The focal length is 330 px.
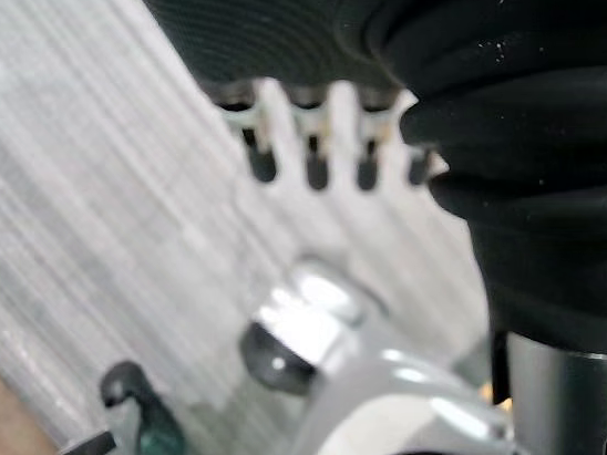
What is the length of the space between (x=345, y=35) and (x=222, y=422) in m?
0.598

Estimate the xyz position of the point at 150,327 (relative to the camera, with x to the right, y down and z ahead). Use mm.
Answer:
(-241, 158, 536)

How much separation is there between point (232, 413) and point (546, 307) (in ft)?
1.894

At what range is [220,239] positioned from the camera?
55.9cm

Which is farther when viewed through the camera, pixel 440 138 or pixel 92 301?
pixel 92 301

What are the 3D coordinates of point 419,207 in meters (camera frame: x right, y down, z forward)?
(0.209, -0.036, 0.592)

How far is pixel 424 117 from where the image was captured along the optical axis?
64 mm

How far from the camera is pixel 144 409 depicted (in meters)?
0.504

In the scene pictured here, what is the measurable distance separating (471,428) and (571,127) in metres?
0.114

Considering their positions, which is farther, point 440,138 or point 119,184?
point 119,184

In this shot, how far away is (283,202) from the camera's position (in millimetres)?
571

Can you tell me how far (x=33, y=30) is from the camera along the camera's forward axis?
0.553 meters

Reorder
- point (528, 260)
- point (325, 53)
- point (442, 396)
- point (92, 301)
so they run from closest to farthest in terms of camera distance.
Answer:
point (528, 260) → point (325, 53) → point (442, 396) → point (92, 301)

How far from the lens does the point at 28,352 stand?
0.513 m

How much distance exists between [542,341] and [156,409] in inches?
23.29

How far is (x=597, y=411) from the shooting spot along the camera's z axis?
0.190 feet

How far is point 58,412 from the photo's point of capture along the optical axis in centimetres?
50.8

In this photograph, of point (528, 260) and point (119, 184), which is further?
point (119, 184)

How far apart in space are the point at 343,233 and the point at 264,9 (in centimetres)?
51.6

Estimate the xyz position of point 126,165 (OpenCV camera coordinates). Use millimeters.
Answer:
(-275, -95, 554)

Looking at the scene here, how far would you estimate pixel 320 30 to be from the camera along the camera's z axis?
0.069 m

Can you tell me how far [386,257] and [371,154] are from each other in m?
0.424

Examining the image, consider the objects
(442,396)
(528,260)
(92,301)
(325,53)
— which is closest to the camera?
(528,260)
